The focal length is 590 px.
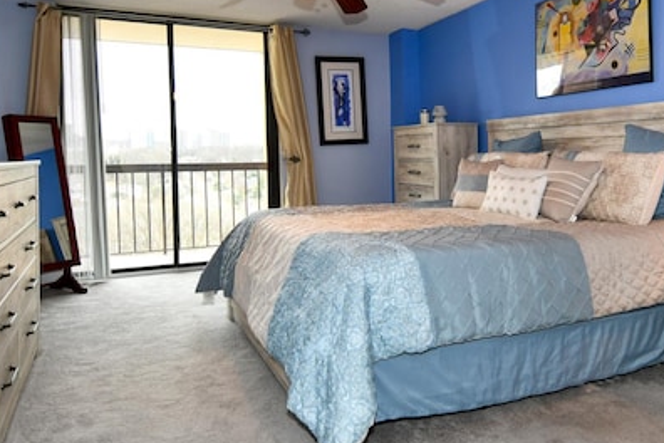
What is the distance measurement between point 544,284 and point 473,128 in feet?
9.52

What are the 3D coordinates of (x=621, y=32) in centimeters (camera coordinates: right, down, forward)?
(178, -116, 344)

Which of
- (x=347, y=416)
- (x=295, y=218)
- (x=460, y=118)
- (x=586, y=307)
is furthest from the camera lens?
(x=460, y=118)

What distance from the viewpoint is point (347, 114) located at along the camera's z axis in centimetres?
595

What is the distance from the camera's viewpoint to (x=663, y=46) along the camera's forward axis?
10.5ft

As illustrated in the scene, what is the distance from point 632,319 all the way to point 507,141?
1.92 meters

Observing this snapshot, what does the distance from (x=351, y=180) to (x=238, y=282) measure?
2951mm

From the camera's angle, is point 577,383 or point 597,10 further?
point 597,10

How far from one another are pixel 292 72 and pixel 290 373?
3926 mm

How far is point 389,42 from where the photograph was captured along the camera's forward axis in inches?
238

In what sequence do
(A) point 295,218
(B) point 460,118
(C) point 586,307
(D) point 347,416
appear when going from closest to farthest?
(D) point 347,416, (C) point 586,307, (A) point 295,218, (B) point 460,118

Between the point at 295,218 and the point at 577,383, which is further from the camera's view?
the point at 295,218

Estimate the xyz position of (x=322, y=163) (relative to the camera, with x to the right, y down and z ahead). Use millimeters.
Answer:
(-82, -585, 5894)

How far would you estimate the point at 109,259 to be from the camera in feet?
17.5

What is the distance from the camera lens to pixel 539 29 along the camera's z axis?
4125 millimetres

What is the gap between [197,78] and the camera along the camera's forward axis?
18.4ft

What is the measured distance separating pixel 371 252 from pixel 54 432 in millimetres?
1409

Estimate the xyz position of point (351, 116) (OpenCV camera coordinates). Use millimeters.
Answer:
(205, -1075, 5966)

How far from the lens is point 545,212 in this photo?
3020 millimetres

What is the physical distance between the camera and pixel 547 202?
119 inches

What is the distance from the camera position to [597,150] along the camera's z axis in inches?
140

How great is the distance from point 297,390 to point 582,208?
6.16 feet

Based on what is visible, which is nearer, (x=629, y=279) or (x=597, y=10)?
(x=629, y=279)
